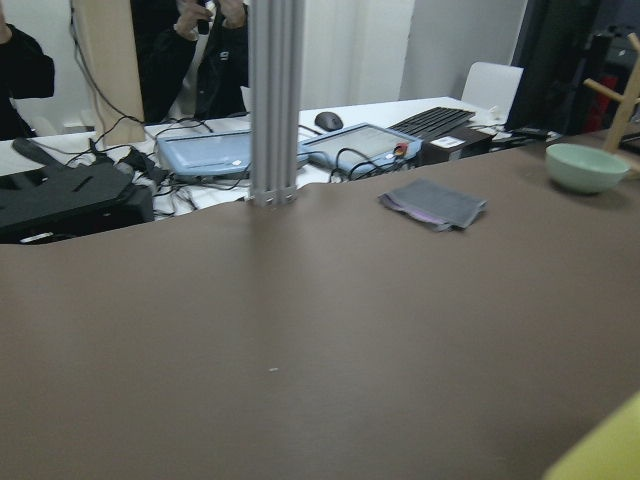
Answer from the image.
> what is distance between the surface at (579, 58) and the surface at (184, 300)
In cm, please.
91.1 centimeters
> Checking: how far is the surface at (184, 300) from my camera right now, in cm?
40.9 centimeters
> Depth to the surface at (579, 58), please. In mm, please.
917 millimeters
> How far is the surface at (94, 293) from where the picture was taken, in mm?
412 millimeters
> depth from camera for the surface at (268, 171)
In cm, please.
57.0 centimeters
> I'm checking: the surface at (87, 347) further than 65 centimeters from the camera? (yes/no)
no
